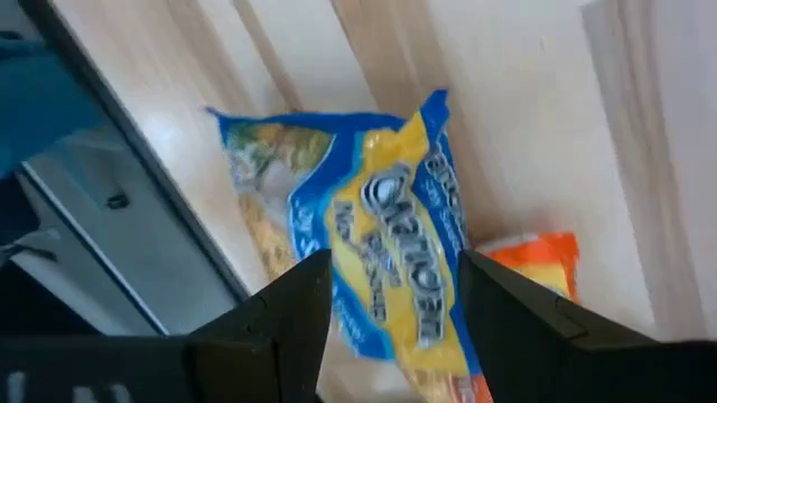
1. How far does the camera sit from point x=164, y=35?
about 0.187 m
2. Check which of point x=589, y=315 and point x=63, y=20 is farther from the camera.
point x=63, y=20
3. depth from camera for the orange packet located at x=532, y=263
about 0.164 m
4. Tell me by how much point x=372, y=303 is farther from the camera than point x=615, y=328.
about 0.096 m
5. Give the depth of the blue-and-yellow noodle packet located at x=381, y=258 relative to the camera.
about 0.146 m
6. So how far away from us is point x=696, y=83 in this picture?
about 0.140 m
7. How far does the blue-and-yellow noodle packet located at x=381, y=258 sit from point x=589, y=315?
about 0.088 m
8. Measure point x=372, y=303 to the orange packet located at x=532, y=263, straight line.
about 0.075 m
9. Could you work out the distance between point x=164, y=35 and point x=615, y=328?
about 0.223 m
